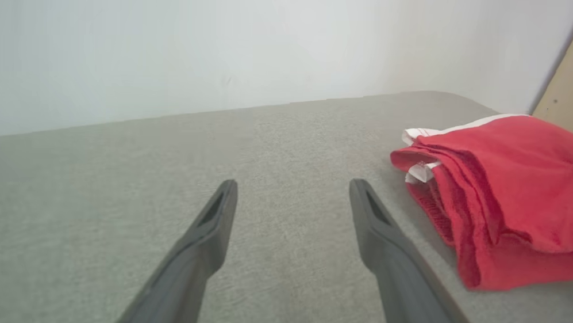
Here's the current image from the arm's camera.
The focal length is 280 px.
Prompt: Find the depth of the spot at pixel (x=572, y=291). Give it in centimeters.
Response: 19.1 centimeters.

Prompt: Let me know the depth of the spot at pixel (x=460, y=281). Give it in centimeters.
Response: 18.8 centimeters.

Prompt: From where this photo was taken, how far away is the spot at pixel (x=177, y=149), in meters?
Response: 0.281 meters.

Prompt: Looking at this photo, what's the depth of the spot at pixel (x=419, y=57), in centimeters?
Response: 70.3 centimeters.

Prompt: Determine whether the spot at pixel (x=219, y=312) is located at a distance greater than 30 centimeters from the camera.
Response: No.

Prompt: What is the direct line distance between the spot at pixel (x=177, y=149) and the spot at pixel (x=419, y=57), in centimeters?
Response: 65.9 centimeters.

